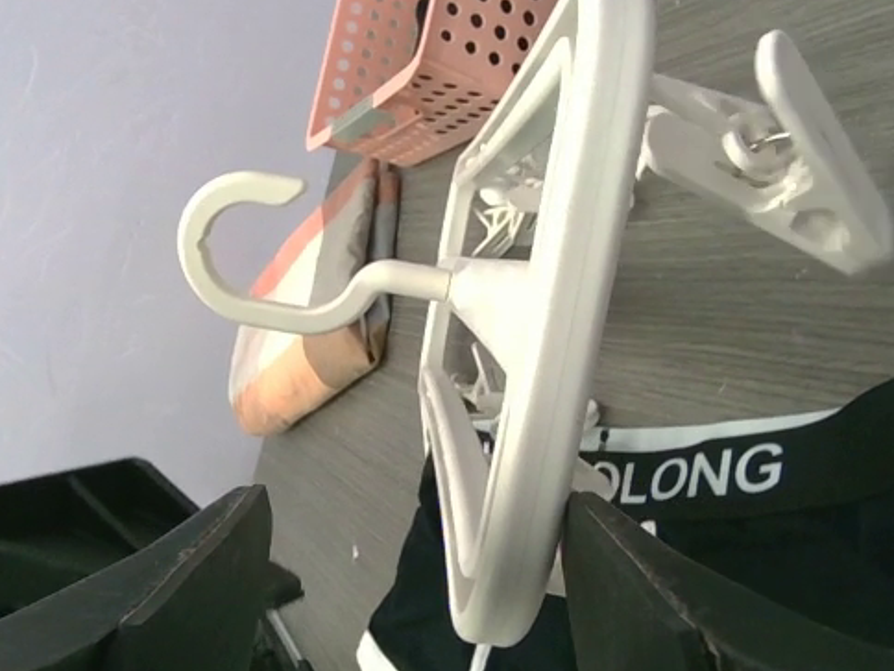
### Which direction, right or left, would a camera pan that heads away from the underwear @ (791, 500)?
Left

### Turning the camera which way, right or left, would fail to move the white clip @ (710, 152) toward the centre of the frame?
Left

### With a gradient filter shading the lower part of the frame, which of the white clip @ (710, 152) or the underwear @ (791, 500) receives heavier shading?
The underwear

